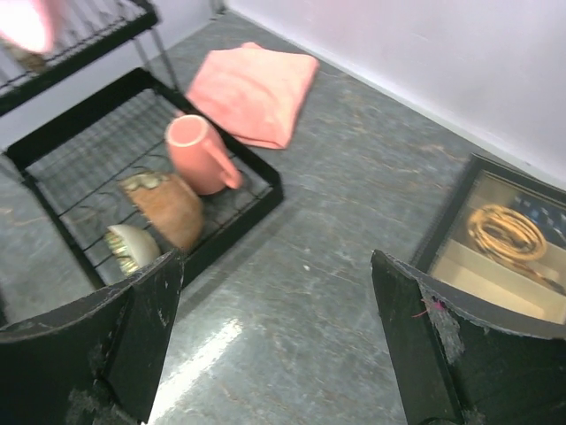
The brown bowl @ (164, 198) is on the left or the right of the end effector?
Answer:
left
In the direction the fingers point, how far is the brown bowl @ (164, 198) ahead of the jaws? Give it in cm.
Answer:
20.5
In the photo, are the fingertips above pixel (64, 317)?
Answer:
yes
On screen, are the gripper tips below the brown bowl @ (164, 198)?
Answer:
yes
